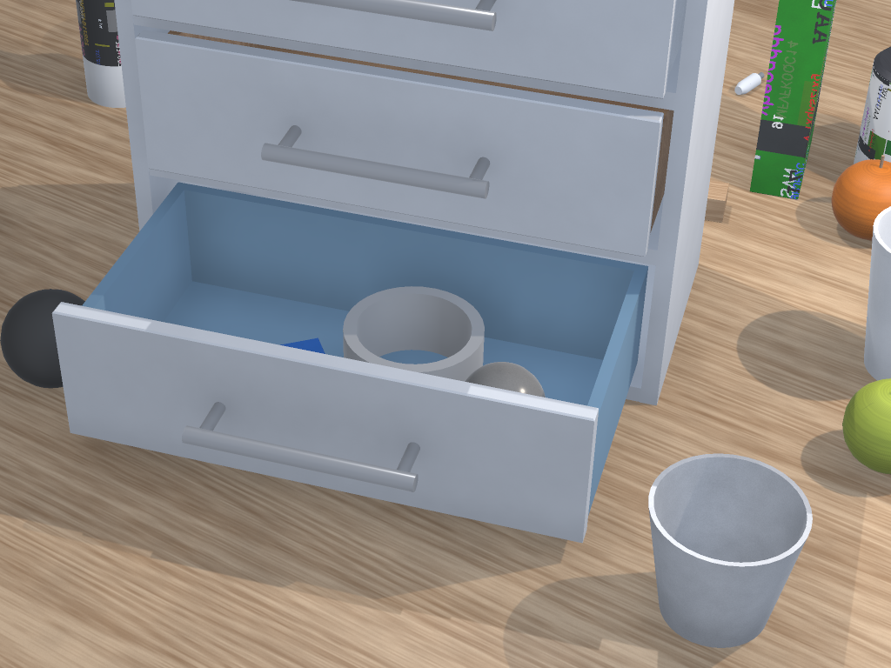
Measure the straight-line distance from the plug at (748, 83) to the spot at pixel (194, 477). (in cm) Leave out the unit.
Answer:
66.1
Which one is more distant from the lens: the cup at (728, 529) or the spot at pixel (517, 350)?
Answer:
spot at pixel (517, 350)
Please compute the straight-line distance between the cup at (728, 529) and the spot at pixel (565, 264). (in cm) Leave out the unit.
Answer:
21.8
